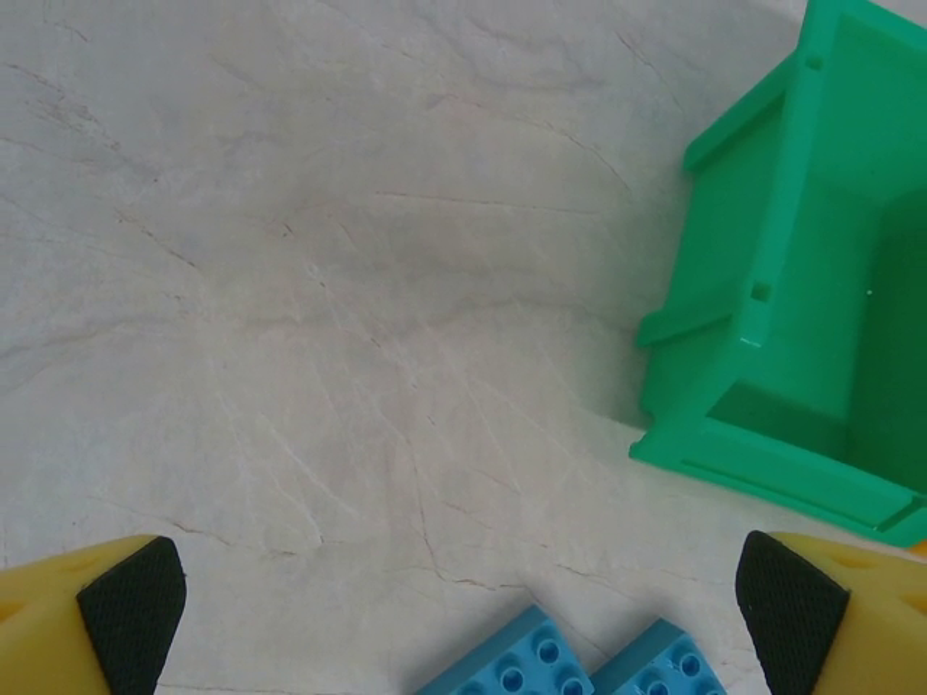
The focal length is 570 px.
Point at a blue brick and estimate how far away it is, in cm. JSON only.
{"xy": [526, 659], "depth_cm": 20.4}
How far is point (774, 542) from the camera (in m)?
0.084
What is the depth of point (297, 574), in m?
0.213
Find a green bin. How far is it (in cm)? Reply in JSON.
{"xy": [784, 397], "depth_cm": 25.8}
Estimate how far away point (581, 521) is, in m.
0.235
